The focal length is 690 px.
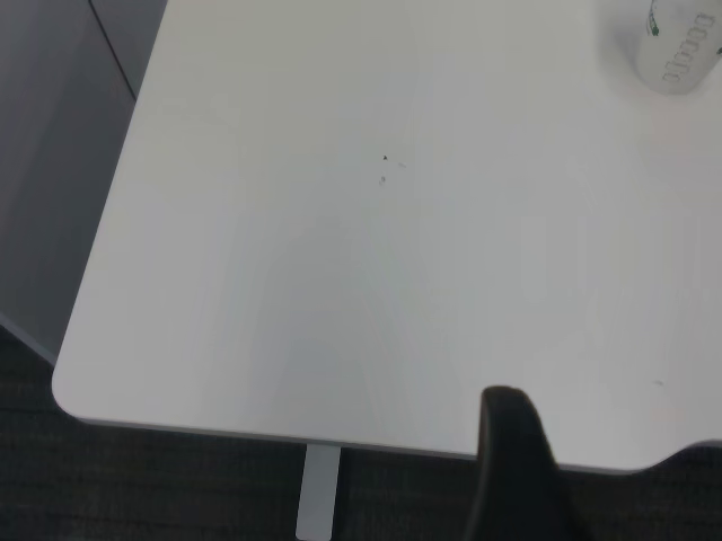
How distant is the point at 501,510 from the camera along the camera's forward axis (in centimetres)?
8.5

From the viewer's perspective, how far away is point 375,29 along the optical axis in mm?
645

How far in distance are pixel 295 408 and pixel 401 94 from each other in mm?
294

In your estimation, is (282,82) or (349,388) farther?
(282,82)

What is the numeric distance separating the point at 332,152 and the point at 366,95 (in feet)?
0.22

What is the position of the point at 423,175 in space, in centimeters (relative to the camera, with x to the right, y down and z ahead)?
(4.6, -8.6, 57.3)

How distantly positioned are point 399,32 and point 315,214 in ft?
0.68

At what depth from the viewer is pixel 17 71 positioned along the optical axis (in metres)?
0.84

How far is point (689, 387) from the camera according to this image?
487 mm

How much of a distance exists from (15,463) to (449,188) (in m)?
1.25

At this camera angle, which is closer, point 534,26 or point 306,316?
point 306,316

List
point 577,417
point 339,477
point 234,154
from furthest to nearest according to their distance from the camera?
point 339,477
point 234,154
point 577,417

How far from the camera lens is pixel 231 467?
1.40 meters

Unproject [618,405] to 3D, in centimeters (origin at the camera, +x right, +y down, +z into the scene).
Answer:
(17.4, 8.8, 48.4)

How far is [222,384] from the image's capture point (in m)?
0.50

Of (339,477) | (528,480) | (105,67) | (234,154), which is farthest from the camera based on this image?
(339,477)

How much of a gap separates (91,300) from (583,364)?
37.1cm

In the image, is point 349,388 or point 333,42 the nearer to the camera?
point 349,388

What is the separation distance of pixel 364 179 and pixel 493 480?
494 mm

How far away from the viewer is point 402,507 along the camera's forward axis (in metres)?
1.36

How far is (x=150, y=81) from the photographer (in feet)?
2.06

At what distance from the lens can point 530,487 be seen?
0.09 meters

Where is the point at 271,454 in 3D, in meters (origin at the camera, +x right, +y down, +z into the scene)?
(-0.198, 0.359, 1.409)
